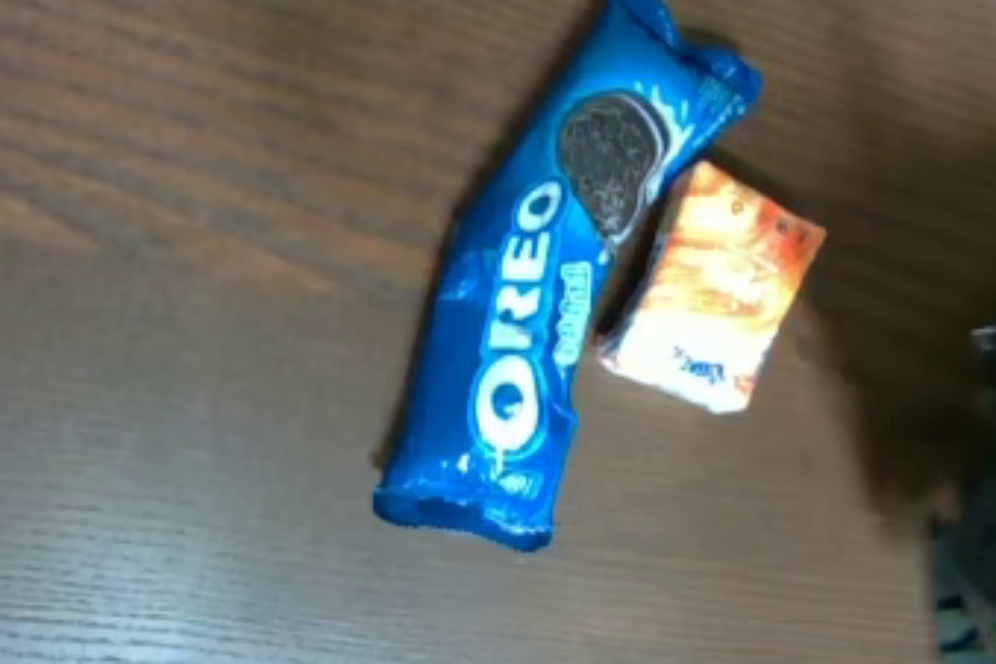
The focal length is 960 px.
In OpenGL-style texture coordinates with v = 0 at the bottom of the image, which has the greater v, the blue Oreo pack or the orange packet at pixel (733, 251)?

the blue Oreo pack

Suppose you stand behind the camera facing the same way. Which shoulder, left or right, is the orange packet at pixel (733, 251) farther from?

left

In a horizontally flipped print of this photo, which half, right or left, should you tell a friend to check for the blue Oreo pack?

left

